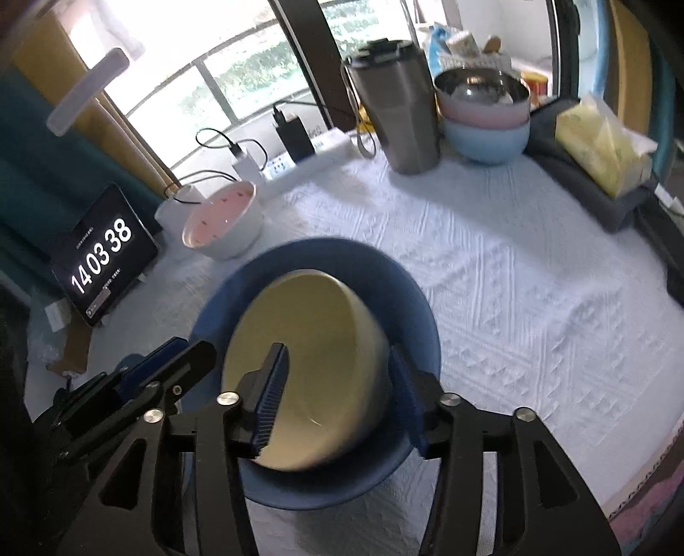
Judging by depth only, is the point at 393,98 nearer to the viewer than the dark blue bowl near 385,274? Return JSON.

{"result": false}

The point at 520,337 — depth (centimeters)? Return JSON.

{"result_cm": 16.2}

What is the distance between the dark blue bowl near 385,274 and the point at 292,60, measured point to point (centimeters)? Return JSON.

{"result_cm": 193.3}

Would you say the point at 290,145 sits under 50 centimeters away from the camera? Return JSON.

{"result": true}

